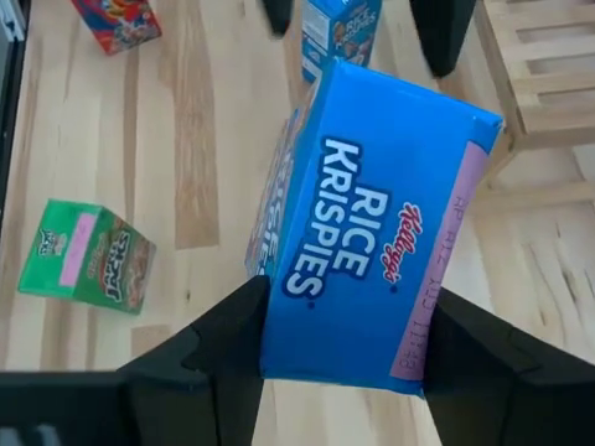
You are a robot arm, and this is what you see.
Would you say the surface at [98, 155] sits under 35 in away from the camera? Return a boolean.
=> True
What's the distance to the surface at [93, 104] from the camera position? Use inches.
=> ~18.7 in.
how much farther is the surface at [439, 86] compared to the surface at [508, 357]
Use inches.
=> ~16.3 in.
What's the depth of the surface at [436, 358] in this frame? Use inches.
=> ~3.3 in.
Can you tell if the surface at [295, 406] is closer to the camera than the surface at [408, 162]? Return a boolean.
=> False
